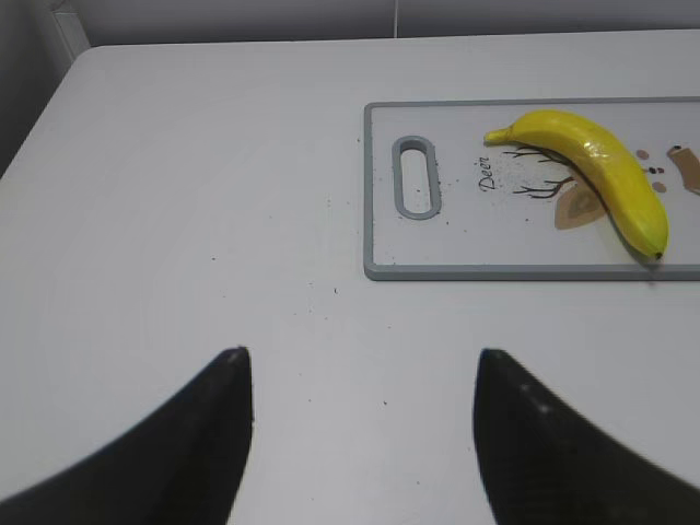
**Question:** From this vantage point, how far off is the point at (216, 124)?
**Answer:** Somewhere near 55.1cm.

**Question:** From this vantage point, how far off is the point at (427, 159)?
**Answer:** Somewhere near 50.2cm.

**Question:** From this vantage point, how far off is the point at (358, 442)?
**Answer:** Somewhere near 33.8cm.

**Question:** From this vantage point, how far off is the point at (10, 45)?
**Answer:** Somewhere near 63.3cm.

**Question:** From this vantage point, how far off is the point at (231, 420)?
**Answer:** Somewhere near 10.3cm.

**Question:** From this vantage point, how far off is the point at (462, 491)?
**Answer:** Somewhere near 31.8cm.

